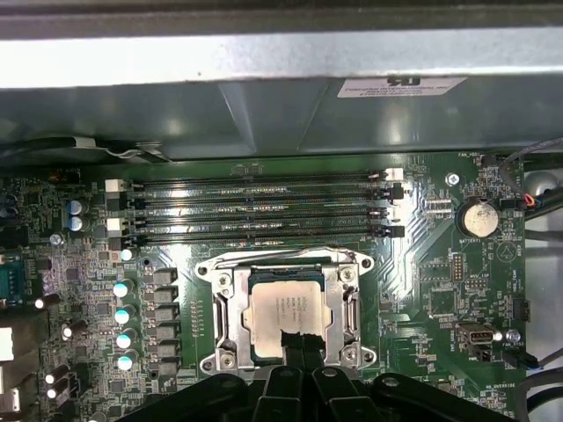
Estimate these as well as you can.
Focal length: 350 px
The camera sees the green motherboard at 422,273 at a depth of 0.21 m.
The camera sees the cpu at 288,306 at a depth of 0.20 m.
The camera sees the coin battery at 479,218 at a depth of 0.20 m.
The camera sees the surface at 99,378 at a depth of 0.20 m.
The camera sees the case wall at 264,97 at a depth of 0.10 m.
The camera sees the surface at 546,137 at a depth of 0.17 m.
